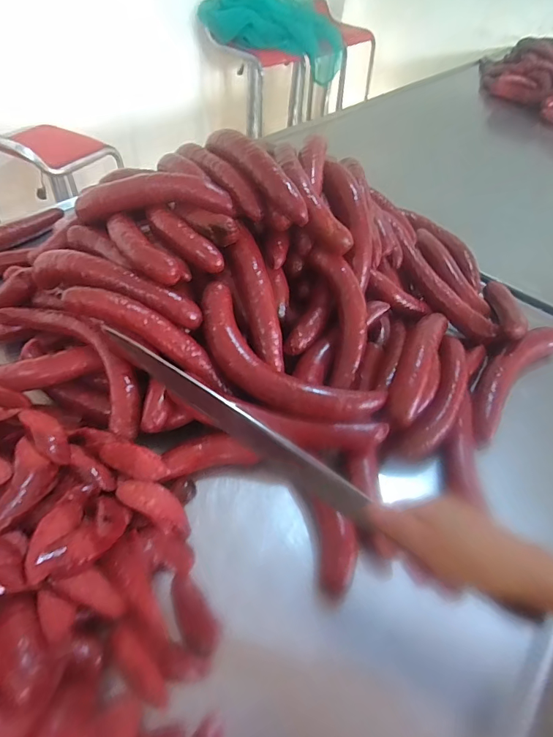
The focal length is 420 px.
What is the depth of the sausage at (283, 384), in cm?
51.7
